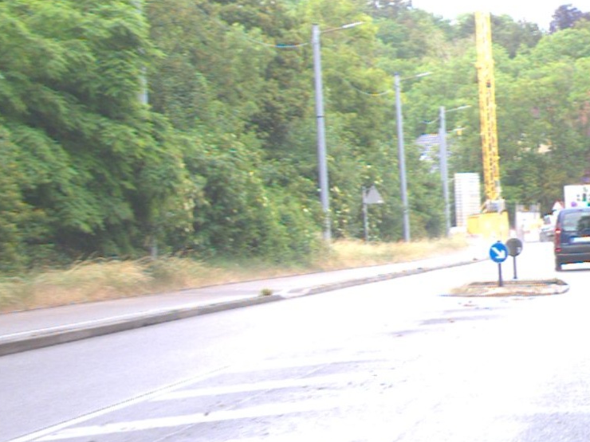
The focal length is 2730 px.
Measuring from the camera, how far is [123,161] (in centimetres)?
5804

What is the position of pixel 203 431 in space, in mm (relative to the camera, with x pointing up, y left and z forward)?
(-1488, 646, 19469)

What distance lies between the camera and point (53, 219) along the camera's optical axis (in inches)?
2112

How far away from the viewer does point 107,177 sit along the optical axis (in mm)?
57285

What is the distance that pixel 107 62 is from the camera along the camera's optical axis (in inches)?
2311

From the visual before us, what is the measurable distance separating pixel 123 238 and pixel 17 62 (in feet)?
15.3

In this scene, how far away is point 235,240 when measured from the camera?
7492 cm

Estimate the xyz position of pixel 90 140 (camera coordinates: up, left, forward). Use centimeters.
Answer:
(168, 429, 5793)

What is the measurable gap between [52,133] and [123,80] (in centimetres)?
344

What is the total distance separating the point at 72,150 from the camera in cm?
5506

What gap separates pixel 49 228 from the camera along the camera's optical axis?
5471 centimetres

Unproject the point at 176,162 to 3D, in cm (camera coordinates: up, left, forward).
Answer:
(128, 257, 5964)

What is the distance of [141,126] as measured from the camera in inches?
2273

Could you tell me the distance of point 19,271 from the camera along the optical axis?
47.3m
